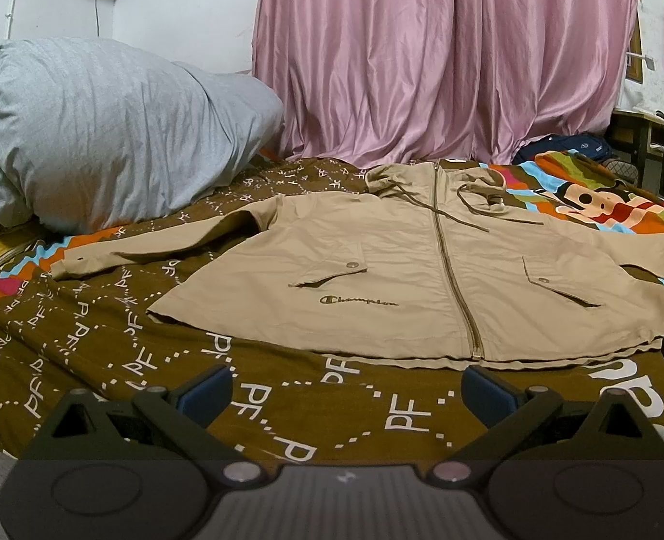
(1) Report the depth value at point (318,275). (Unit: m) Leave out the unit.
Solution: 0.397
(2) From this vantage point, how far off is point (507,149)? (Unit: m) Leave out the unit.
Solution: 1.229
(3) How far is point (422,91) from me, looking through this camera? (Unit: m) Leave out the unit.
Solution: 1.124
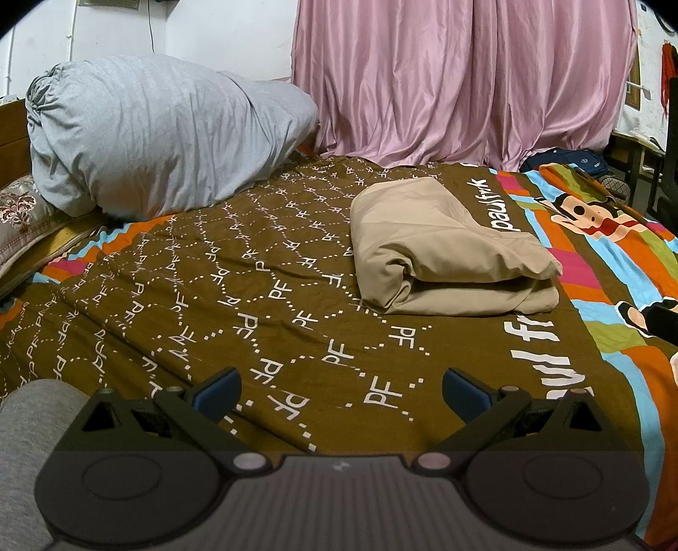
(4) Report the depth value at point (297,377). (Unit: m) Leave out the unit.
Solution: 0.257
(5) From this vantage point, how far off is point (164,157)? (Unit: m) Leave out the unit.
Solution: 0.594
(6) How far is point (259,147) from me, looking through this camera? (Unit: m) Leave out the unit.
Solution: 0.801
